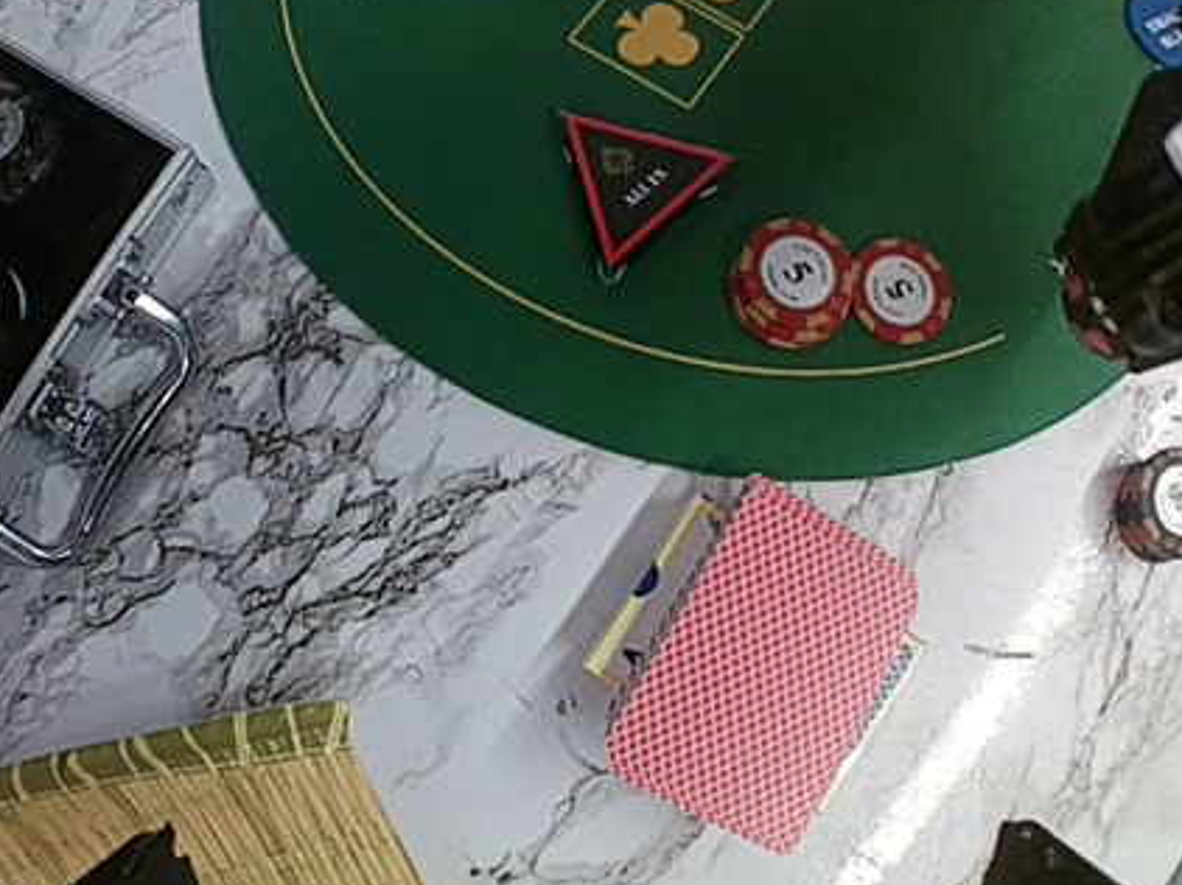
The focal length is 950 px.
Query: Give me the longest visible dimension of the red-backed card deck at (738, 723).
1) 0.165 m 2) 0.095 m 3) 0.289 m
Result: 2)
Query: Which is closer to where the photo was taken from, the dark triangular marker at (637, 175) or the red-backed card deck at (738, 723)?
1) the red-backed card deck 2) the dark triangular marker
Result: 1)
